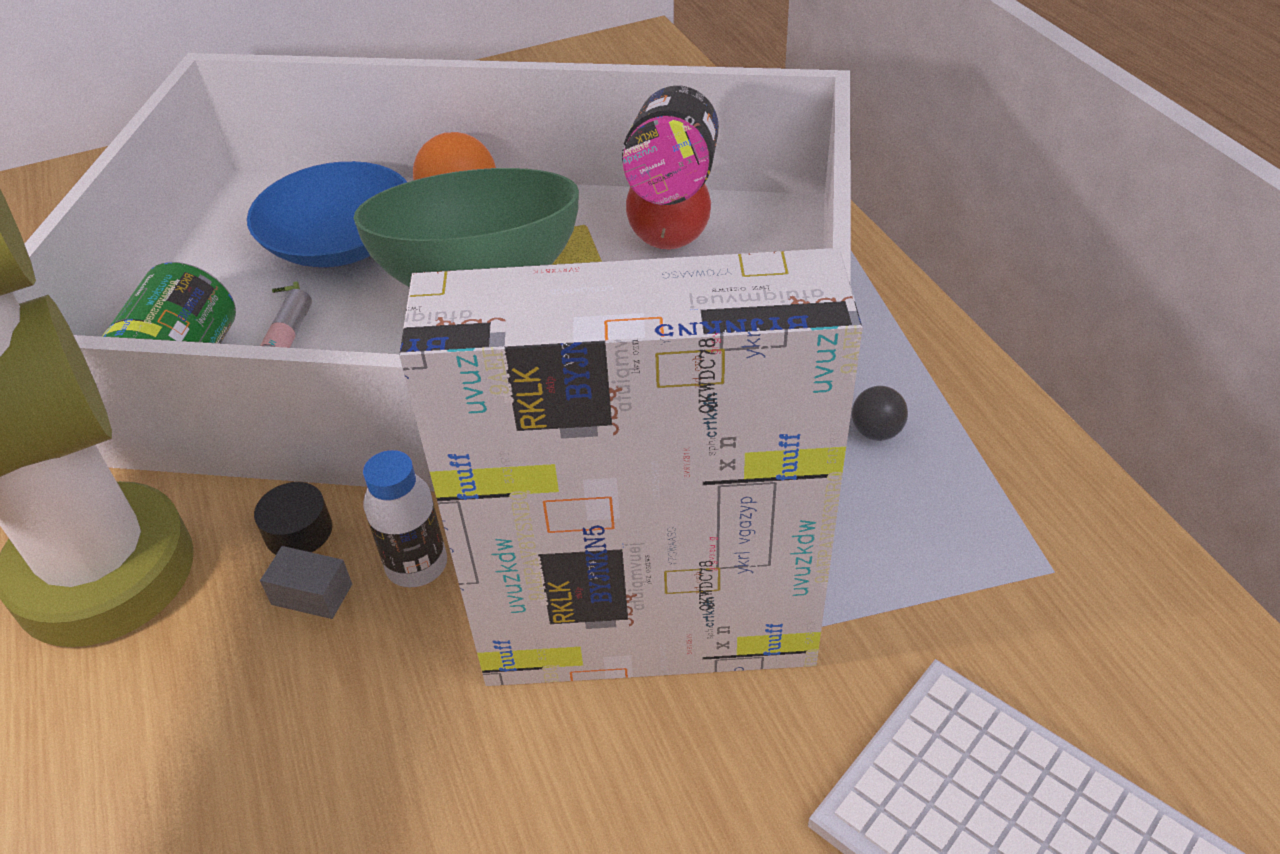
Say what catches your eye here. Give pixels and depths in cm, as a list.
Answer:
- block (306,582): 70.4 cm
- jar (671,145): 78.5 cm

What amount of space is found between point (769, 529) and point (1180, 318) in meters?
0.539

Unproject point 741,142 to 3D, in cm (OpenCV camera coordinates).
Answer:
(9.1, -25.6, 99.5)

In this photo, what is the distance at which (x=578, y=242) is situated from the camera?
91.7 centimetres

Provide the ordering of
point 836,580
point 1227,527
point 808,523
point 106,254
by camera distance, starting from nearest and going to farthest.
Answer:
point 808,523 < point 836,580 < point 106,254 < point 1227,527

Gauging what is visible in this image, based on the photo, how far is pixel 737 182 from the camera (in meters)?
1.025

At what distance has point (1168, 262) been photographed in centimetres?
92.0

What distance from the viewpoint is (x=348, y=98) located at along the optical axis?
1015mm

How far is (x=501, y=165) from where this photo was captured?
104.5 centimetres

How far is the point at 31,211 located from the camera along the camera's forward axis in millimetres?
1060

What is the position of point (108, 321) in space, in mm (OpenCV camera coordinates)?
(-433, -86, 902)

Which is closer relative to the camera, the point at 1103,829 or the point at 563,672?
the point at 1103,829

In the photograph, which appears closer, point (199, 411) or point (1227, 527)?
point (199, 411)

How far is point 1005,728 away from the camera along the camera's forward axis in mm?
624

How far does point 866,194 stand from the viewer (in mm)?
1346

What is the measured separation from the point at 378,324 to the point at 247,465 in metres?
0.178

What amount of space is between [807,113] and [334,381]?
1.604 feet

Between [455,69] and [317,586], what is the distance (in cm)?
50.4
